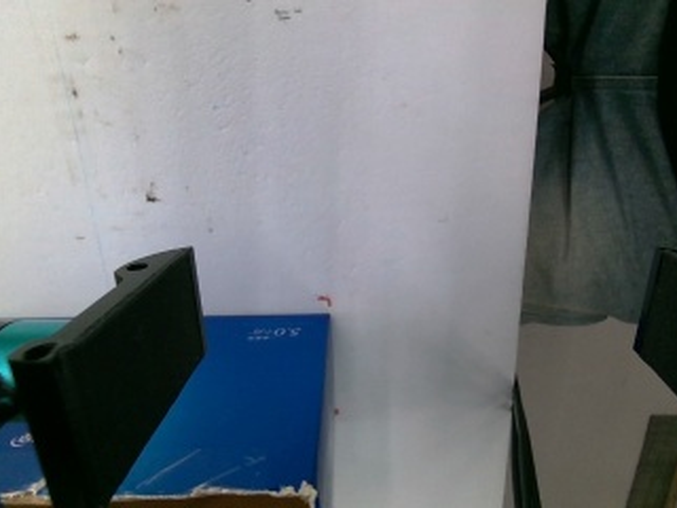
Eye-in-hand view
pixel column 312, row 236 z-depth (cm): 32
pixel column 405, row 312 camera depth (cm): 34
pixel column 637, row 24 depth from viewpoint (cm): 34
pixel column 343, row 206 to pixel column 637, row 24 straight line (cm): 28
